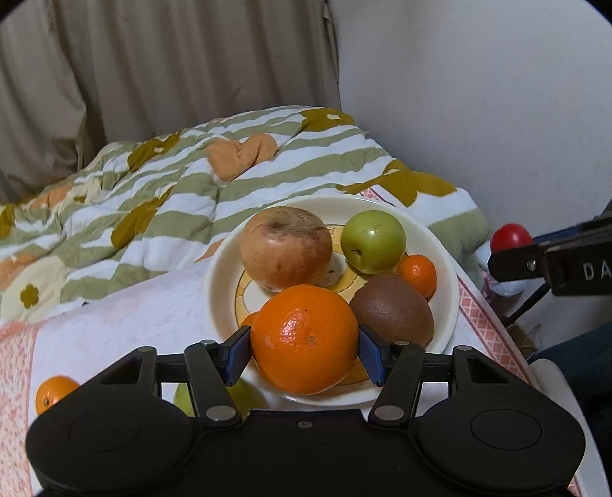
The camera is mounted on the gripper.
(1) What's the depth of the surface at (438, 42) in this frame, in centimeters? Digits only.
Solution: 51.7
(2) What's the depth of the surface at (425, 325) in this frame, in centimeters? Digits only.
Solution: 17.8
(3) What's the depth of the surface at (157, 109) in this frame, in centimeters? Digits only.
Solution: 103.1
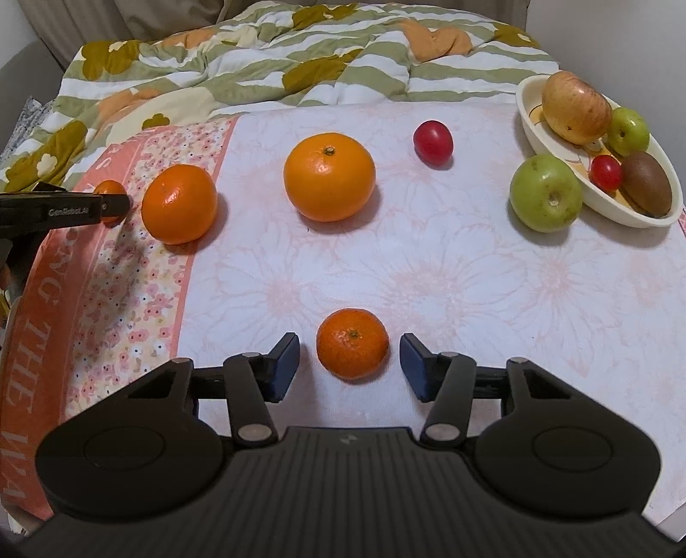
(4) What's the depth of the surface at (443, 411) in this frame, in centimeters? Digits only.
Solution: 6.5
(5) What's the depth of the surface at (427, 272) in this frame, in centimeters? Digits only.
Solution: 19.1
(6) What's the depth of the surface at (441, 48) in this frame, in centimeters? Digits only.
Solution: 67.0
